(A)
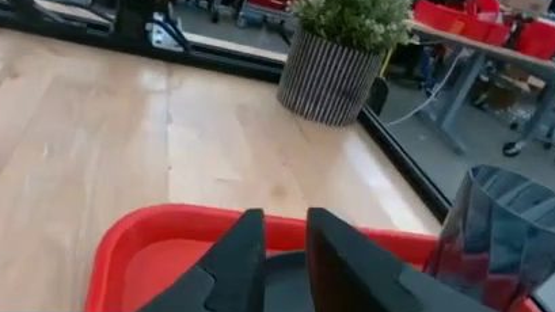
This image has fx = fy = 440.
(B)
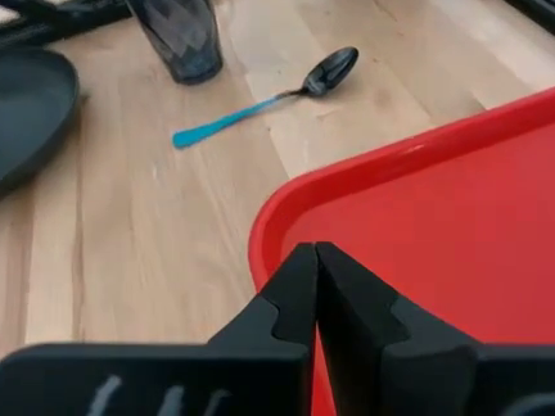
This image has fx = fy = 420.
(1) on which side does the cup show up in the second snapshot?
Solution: left
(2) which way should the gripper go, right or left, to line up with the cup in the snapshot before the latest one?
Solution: right
